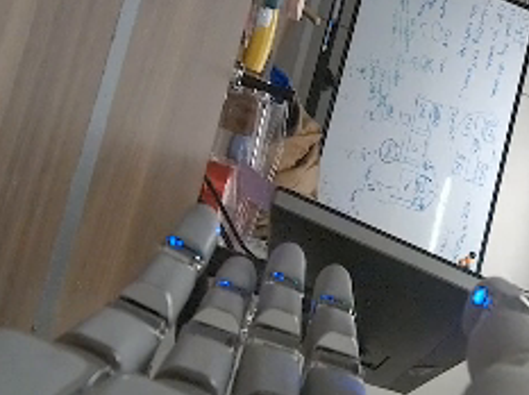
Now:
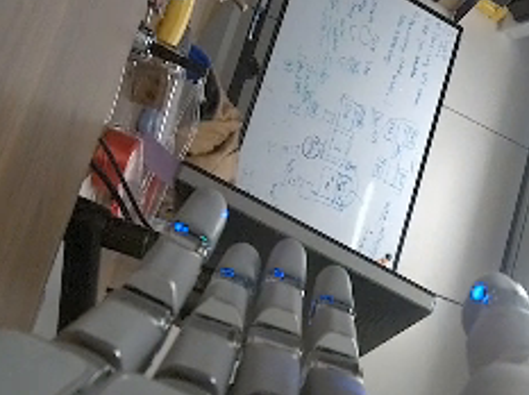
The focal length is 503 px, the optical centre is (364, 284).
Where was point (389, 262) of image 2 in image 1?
[472, 260]
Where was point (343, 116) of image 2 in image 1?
[419, 117]
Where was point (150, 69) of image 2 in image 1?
[240, 98]
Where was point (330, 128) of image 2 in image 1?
[406, 129]
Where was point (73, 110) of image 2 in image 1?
[185, 152]
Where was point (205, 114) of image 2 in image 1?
[287, 131]
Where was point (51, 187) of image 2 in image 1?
[168, 228]
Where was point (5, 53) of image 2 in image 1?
[131, 115]
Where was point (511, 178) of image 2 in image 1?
out of view
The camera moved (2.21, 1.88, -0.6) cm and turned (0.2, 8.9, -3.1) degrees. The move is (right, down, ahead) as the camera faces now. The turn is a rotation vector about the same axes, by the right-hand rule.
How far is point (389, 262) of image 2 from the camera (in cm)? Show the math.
Same point in image 1: (472, 260)
Lens distortion: small
Without the rotation = (472, 260) rotated by (-0.2, -8.9, 3.1) degrees = (393, 266)
Shift in x = 393 − 389 = 4 px, too small to triangulate
Depth ≈ 219.0 cm
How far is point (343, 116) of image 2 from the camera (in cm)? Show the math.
Same point in image 1: (419, 117)
Lens distortion: small, but non-square pixels can throw off triangulation
Depth ≈ 211.6 cm
